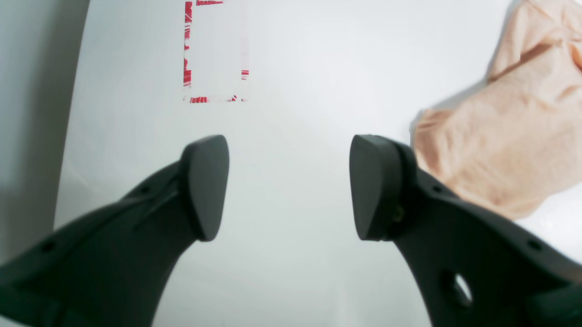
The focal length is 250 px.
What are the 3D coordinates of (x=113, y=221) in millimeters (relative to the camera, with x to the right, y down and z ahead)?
(-45, 14, 60)

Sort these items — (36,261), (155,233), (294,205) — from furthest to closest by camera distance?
(294,205) → (155,233) → (36,261)

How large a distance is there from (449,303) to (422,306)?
222mm

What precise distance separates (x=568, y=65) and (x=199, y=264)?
50.0 cm

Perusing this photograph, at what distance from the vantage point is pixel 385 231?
3.38 inches

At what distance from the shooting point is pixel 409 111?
11.60 inches

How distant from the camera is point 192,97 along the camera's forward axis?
310 mm

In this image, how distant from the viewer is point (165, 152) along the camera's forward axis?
0.970 feet

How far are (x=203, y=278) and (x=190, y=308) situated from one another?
31 millimetres

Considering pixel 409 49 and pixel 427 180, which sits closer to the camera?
pixel 427 180

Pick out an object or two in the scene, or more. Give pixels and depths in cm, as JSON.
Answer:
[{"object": "red-marked rectangle", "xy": [213, 49], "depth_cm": 32.4}, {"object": "T-shirt", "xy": [509, 136], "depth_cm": 27.9}]

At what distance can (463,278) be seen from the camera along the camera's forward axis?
0.209 feet

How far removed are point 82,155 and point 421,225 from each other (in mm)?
377

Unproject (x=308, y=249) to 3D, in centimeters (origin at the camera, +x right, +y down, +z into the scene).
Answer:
(1.4, 8.9, 26.3)

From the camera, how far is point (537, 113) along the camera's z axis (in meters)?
0.284

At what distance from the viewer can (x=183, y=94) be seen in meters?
0.311

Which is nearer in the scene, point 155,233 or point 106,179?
point 155,233

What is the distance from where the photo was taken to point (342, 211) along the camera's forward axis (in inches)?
10.67
